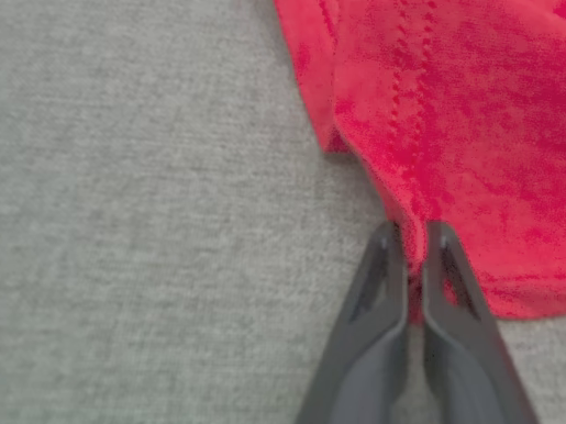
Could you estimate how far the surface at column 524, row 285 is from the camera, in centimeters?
9 cm
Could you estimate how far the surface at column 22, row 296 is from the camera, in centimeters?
10 cm
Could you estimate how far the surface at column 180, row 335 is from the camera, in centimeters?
9 cm
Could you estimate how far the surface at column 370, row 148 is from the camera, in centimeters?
11 cm
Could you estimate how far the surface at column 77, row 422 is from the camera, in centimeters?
9 cm
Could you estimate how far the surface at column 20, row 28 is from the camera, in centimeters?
15 cm
